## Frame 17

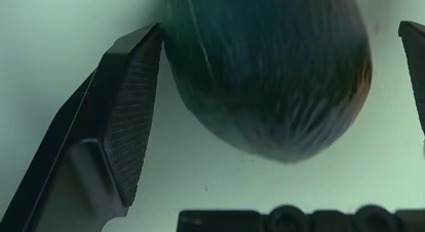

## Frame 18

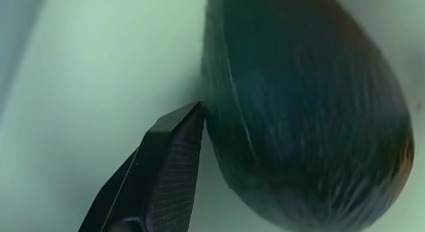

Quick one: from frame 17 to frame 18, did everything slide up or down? down
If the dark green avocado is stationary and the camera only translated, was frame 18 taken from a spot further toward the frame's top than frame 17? yes
